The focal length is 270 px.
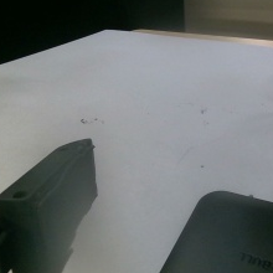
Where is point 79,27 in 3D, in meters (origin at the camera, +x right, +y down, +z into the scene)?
(-0.189, -0.374, 0.970)

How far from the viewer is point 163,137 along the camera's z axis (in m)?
0.249

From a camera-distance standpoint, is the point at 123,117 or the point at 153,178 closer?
the point at 153,178

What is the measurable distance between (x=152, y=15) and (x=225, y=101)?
1064 mm

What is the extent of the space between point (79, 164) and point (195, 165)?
13.6cm

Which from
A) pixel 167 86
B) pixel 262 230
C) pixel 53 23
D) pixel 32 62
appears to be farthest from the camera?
pixel 53 23

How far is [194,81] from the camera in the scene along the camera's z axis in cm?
34.2

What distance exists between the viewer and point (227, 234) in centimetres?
9.0

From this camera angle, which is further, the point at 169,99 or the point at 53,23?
the point at 53,23

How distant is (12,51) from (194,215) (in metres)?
0.872

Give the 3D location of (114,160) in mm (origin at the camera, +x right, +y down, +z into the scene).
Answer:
(-17, 20, 235)

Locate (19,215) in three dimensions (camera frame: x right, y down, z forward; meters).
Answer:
(-0.026, 0.018, 0.066)

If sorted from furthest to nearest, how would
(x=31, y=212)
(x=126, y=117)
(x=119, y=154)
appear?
(x=126, y=117) → (x=119, y=154) → (x=31, y=212)

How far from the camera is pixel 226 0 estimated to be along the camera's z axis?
4.751ft

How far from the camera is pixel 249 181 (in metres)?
0.179

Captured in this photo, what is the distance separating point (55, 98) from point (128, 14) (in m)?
0.867

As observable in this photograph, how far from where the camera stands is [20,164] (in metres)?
0.260

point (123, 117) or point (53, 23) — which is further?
point (53, 23)

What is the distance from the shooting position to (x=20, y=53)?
85.6 centimetres

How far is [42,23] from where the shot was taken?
2.881 ft

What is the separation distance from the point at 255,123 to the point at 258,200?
0.155 m

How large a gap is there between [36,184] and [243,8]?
5.345 feet

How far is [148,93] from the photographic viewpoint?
33.6 centimetres
